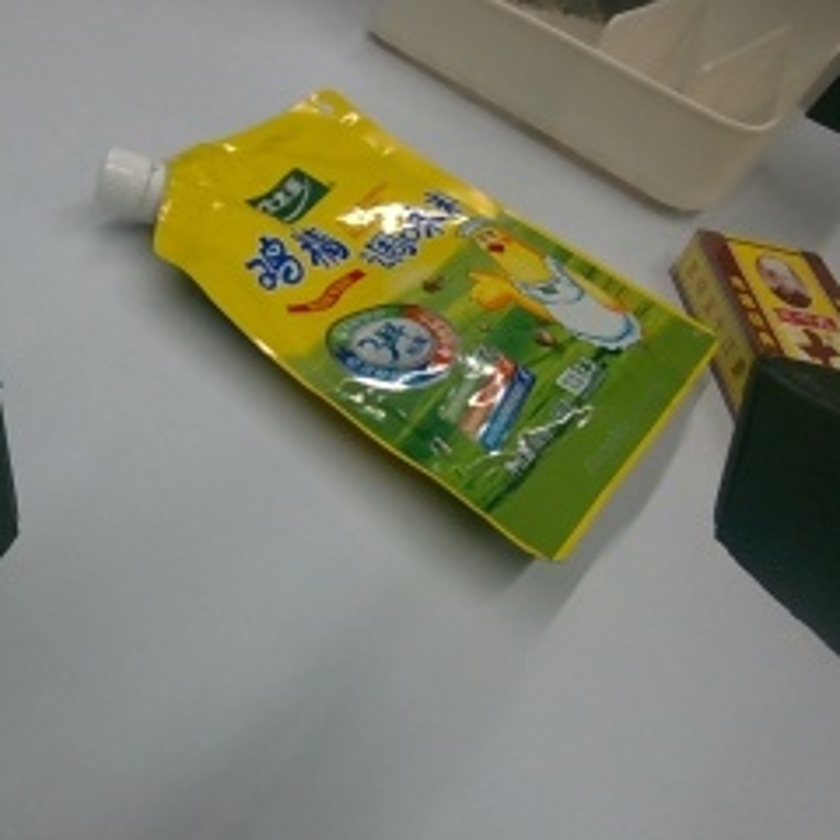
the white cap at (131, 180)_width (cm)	2
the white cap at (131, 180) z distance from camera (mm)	252
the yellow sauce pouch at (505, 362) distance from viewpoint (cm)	23
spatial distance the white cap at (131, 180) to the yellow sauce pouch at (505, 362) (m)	0.14
